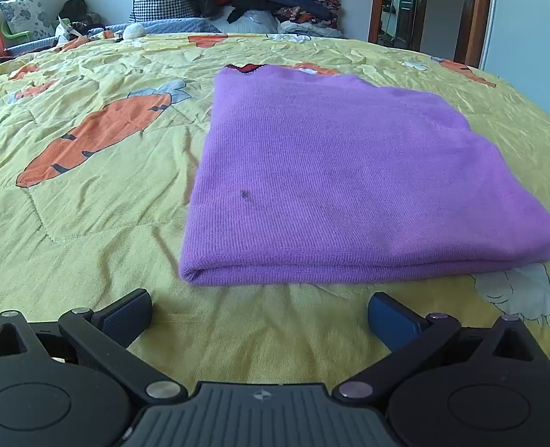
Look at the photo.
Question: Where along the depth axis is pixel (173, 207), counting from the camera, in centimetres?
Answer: 19.8 centimetres.

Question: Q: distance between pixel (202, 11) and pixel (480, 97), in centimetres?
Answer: 186.1 centimetres.

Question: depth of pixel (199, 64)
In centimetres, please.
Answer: 47.1 centimetres.

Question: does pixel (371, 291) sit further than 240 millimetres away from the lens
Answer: No.

